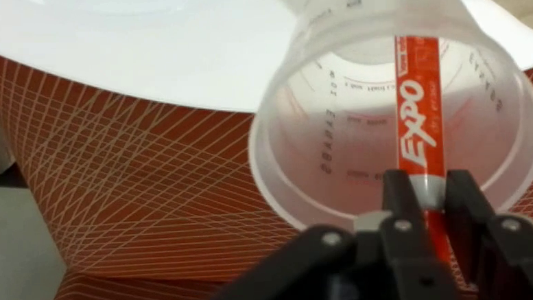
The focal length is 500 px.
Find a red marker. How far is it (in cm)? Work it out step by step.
Location: (417, 49)
Edges: (397, 150), (443, 147)
Size in the image = √((443 − 397)² + (150 − 147)²) = 46 px
Real size ≈ 1.5 cm
Distance from the camera = focal length × real size / size in the image = 500 × 1.5 / 46 = 16.3 cm
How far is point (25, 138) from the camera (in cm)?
63.1
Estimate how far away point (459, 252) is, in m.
0.15
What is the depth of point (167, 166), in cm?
65.6
